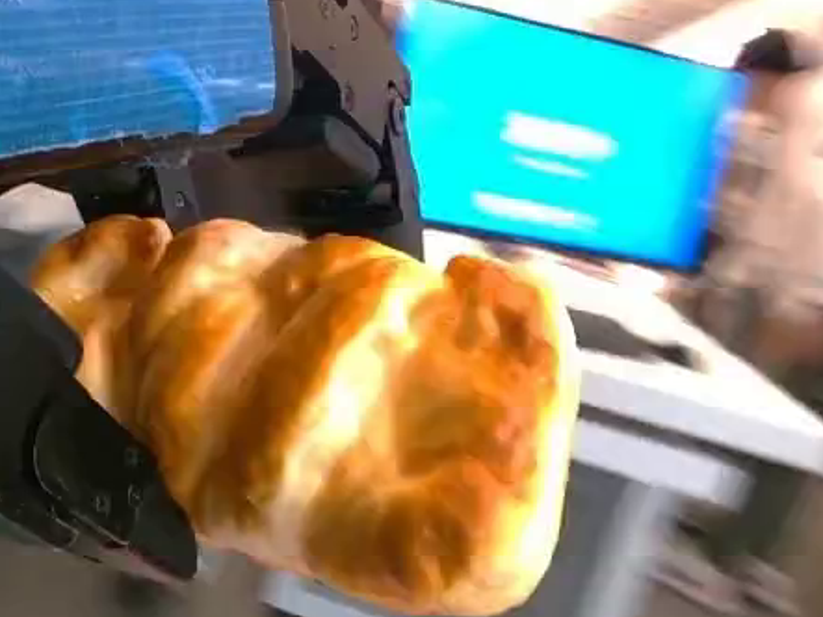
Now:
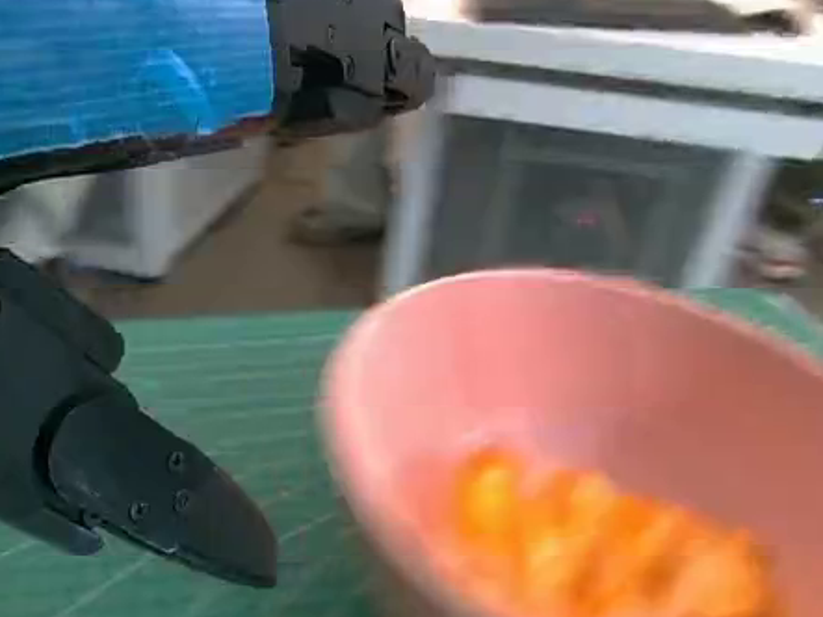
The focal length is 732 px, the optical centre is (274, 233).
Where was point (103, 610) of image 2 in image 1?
out of view
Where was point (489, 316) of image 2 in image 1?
out of view
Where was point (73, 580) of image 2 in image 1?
out of view
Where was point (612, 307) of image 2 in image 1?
out of view
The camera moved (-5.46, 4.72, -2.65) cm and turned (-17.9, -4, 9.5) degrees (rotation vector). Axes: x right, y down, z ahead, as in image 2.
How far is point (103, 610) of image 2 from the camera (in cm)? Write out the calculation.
In image 1: out of view, so can't triangulate
Depth by eye: about 26.7 cm
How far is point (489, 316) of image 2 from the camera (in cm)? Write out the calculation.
In image 1: out of view, so can't triangulate
Depth by eye: about 31.0 cm
